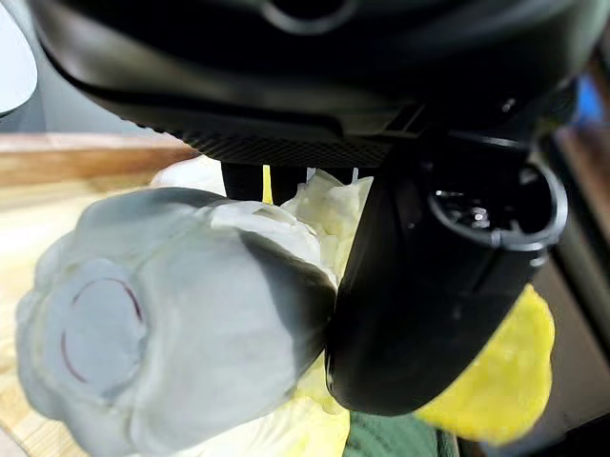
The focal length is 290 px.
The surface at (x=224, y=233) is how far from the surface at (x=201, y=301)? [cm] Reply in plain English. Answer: 1.7cm or so.
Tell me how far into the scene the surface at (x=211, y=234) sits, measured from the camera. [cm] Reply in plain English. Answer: It's roughly 7.0cm from the lens.
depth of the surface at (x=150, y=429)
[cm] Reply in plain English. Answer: That's 6.3cm.
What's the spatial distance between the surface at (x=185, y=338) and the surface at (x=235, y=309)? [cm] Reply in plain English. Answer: approx 1.2cm
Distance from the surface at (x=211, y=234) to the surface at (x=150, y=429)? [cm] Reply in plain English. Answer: I get 4.5cm.
